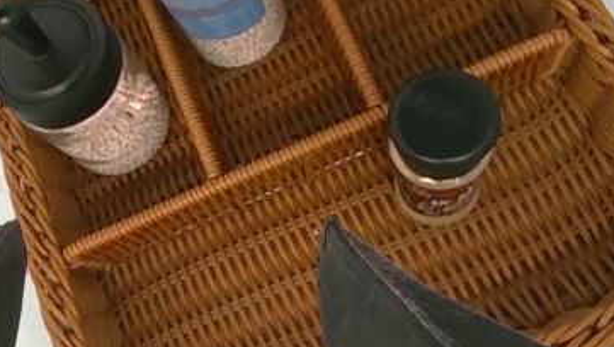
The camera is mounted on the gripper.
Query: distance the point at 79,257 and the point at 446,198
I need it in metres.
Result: That's roughly 0.177m.
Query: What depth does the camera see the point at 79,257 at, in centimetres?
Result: Close to 35.6cm.
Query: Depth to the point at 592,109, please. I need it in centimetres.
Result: 37.5cm from the camera.
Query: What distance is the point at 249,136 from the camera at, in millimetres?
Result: Maybe 415mm.
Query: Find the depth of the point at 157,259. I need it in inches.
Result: 15.8in from the camera.
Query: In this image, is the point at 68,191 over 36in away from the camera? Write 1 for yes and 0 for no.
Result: 0
